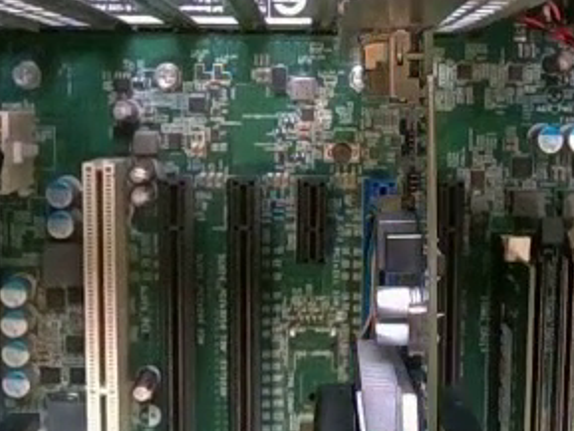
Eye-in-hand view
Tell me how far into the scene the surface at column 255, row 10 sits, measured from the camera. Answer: ~18.7 cm
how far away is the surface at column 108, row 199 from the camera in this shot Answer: ~22.7 cm
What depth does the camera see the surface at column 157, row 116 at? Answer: ~23.6 cm
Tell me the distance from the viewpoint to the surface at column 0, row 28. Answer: ~23.4 cm
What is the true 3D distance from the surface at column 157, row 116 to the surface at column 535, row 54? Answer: ~11.5 cm
